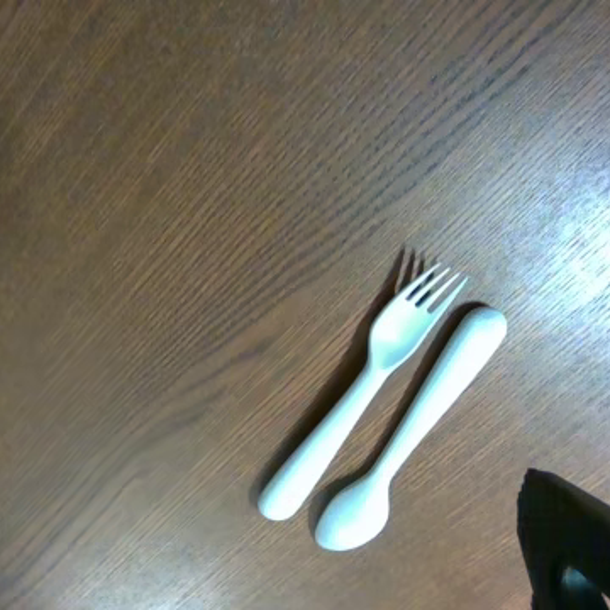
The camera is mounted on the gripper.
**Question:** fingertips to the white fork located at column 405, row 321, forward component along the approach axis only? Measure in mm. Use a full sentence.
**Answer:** Along the gripper's pointing direction, the white fork located at column 405, row 321 lies ahead of the fingertips by 157 mm.

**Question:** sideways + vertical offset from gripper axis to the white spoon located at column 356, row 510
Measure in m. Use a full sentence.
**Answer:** Move the gripper 0.069 m to the right and 0.150 m down.

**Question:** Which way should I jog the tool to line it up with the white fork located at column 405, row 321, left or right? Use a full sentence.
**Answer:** The white fork located at column 405, row 321 is positioned to the gripper's right.

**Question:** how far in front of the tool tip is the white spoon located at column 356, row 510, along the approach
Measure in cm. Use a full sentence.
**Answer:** To be level with the white spoon located at column 356, row 510, the gripper must still advance 14.8 cm.

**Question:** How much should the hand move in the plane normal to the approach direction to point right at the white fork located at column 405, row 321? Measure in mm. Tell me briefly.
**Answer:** Go 82 mm to the right and 42 mm down.

